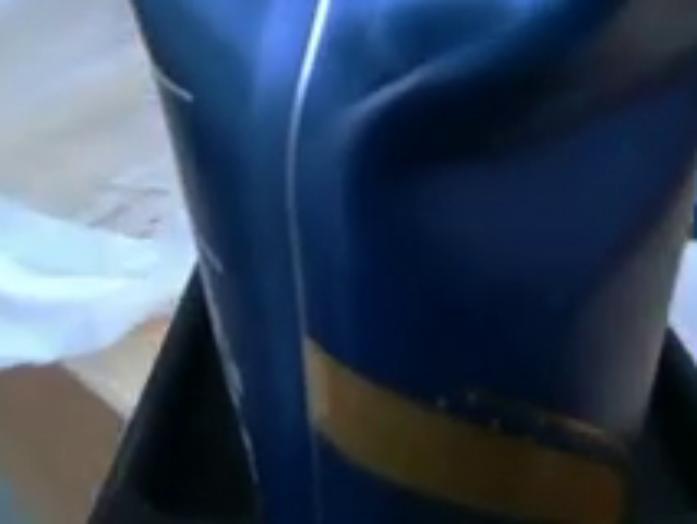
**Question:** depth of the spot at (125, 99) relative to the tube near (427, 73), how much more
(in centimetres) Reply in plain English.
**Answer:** The extra depth of the spot at (125, 99) over the tube near (427, 73) is 53.2 cm.

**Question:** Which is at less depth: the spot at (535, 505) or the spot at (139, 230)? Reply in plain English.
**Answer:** Of the spot at (535, 505) and the spot at (139, 230), the one in front from the camera's view is the spot at (535, 505).

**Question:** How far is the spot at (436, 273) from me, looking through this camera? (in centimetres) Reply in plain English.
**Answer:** The z-distance from the camera to the spot at (436, 273) is 5.5 cm.

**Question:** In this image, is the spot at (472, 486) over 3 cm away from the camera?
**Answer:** Yep.

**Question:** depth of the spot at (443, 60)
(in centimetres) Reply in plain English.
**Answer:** The estimated depth of the spot at (443, 60) from the camera is 5.1 cm.

